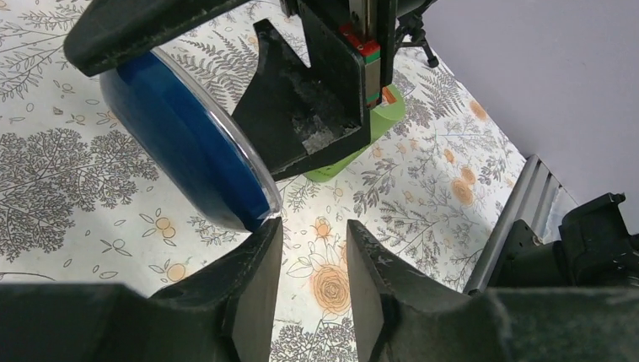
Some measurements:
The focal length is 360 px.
Does the spot at pixel (431,289) or the spot at pixel (523,234) sit farther from the camera?
That would be the spot at pixel (523,234).
Estimate depth: the spot at pixel (389,36).
It's roughly 13 cm from the lens.
Who's closer to the camera, the spot at pixel (124,7) or the spot at pixel (56,90)?
The spot at pixel (124,7) is nearer the lens.
If I'm looking through this camera, how far away is the spot at pixel (28,59)?
Depth: 26 cm.
Taking depth into account, what's the distance between the spot at pixel (27,170) and the spot at pixel (431,289)?
It's about 26 cm.
How far back from the lens is the spot at pixel (27,170)?
Depth: 23 cm.
